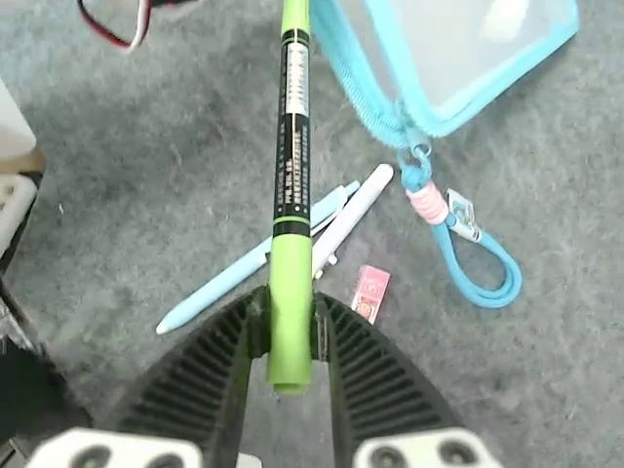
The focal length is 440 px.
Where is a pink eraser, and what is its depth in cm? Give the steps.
Pixel: (370, 290)
Edges: (356, 290), (382, 298)
Span in the image = sqrt((382 - 356)**2 + (298 - 290)**2) = 27 px
Actual span ~ 1.6 cm
Depth = focal length * actual span / span in the image = 440 * 1.6 / 27 = 26.1 cm
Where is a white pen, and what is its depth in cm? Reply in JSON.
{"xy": [351, 215], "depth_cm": 26.7}
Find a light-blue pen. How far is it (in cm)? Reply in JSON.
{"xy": [244, 266], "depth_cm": 25.6}
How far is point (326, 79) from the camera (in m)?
0.276
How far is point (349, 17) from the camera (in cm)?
19.6
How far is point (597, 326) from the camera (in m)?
0.303
